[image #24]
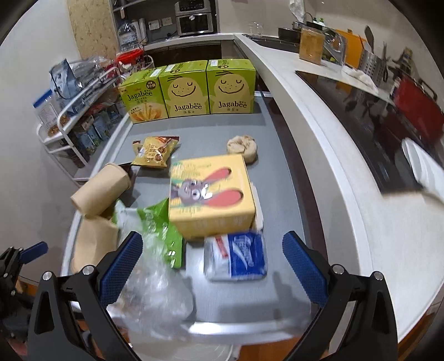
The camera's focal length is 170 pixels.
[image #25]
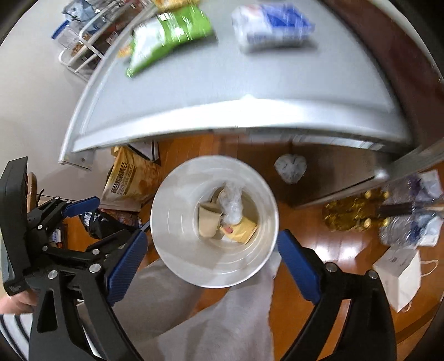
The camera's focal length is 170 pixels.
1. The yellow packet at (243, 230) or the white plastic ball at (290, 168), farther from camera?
The white plastic ball
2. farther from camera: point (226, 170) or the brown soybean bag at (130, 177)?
The brown soybean bag at (130, 177)
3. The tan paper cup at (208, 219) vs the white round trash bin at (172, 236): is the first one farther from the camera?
Yes
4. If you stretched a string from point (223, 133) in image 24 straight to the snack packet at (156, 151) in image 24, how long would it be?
~0.144 metres
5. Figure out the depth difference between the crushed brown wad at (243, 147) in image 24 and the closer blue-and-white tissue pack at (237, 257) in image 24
~0.102 metres
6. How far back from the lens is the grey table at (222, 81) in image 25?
~0.122 metres
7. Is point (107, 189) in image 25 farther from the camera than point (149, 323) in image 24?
Yes
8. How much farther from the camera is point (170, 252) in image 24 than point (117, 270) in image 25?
0.122 metres
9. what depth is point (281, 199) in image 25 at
~0.764 metres
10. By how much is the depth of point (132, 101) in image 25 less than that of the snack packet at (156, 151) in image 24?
0.121 metres
